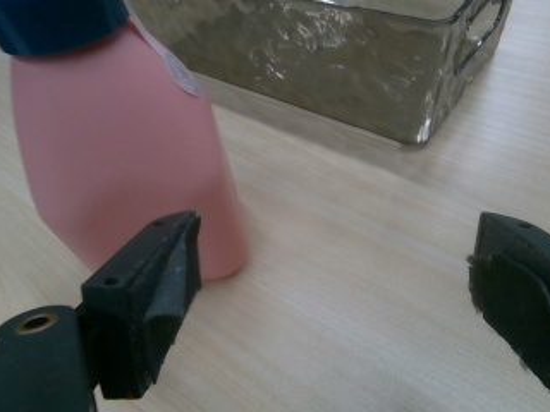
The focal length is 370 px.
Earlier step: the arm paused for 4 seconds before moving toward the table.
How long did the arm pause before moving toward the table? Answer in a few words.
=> 4 seconds
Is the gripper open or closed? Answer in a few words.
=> It is open.
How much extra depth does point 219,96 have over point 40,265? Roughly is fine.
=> Roughly 8 cm.
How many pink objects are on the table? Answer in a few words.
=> Just one.
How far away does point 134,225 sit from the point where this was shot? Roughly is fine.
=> Looks like 14 cm.
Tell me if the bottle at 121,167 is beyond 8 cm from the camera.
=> Yes
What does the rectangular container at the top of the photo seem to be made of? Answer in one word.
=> Glass
